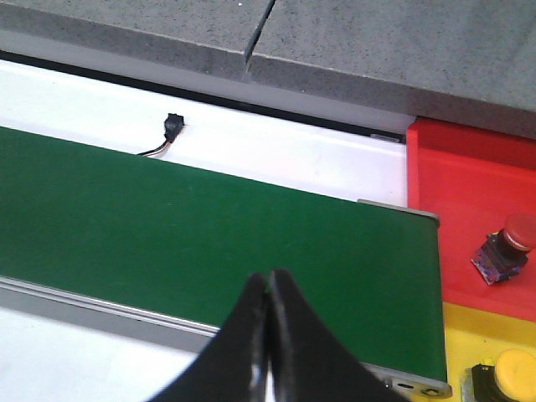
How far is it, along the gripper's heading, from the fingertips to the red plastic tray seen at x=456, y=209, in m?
0.352

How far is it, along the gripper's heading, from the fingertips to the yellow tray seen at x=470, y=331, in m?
0.224

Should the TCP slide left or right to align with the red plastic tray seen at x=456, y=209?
right

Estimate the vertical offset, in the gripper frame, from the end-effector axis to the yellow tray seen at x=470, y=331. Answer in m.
down by 0.190

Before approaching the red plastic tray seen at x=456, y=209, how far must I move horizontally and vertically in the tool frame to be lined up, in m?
right by 0.218 and down by 0.121

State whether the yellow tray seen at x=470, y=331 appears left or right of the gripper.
right

